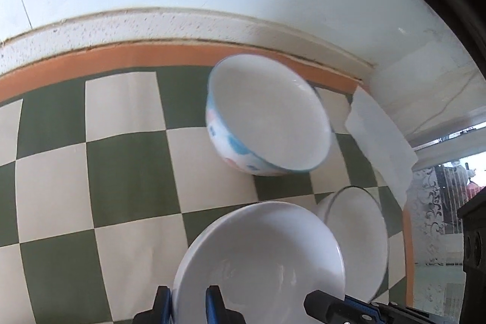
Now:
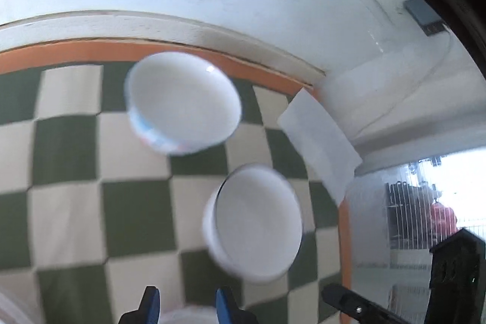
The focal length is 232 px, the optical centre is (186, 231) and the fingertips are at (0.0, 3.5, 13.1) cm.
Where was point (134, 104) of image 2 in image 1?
[218, 117]
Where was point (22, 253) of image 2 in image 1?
[93, 304]
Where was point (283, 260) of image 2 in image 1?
[374, 280]
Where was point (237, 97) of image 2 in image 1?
[322, 107]
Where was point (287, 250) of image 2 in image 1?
[378, 268]
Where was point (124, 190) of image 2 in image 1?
[211, 223]
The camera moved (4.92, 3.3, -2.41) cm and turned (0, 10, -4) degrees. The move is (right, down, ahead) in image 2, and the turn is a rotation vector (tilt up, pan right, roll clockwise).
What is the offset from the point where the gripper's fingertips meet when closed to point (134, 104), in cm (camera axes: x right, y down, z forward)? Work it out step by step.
In image 1: (218, 117)
Lens distortion: too large to triangulate
Estimated depth ≈ 17.1 cm
Right of the camera ≈ -4.3 cm
Down from the camera ≈ -10.7 cm
From the fingertips = (right, down, depth) − fingertips = (-4.3, -10.7, 17.1) − (0.0, 3.5, 13.1) = (-4.3, -14.2, 4.0) cm
If I closed now, would that point be between the fingertips? no
